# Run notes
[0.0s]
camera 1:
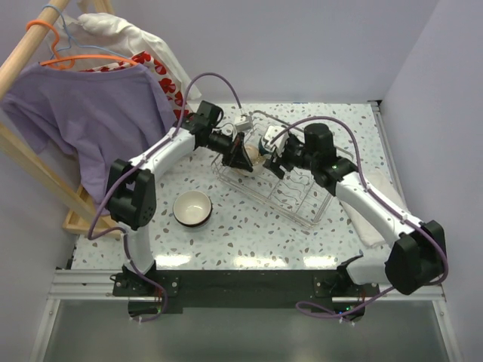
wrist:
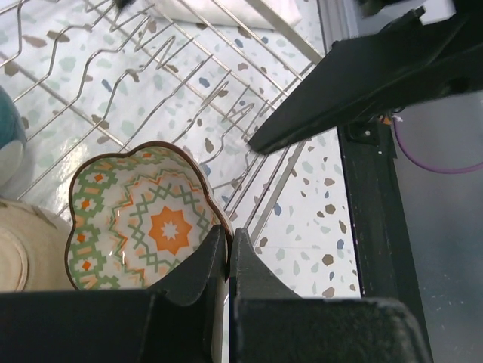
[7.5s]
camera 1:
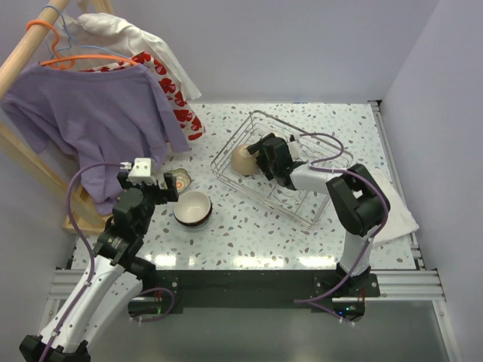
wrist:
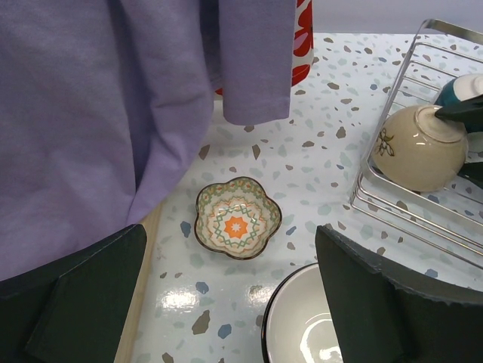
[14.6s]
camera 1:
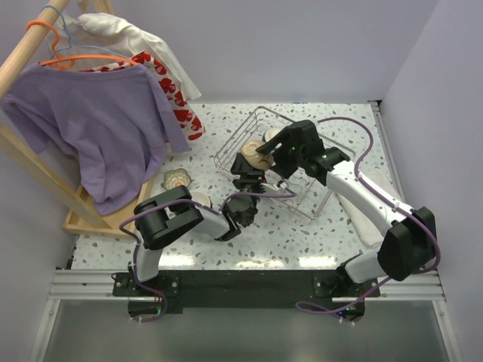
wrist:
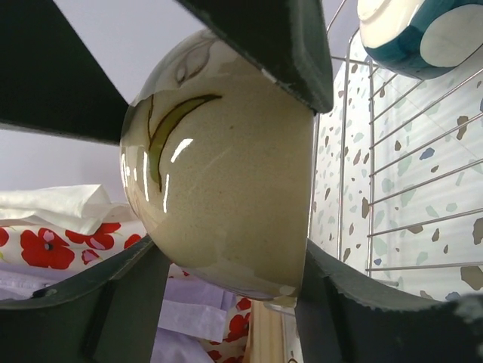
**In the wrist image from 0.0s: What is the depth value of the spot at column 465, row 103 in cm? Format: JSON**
{"result_cm": 70.1}

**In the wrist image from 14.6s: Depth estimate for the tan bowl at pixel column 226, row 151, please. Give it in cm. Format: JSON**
{"result_cm": 7.5}

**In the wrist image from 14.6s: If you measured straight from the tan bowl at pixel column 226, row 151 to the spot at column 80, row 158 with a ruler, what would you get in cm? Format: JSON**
{"result_cm": 60.8}

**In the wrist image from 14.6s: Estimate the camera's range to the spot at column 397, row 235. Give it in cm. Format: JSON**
{"result_cm": 26.3}

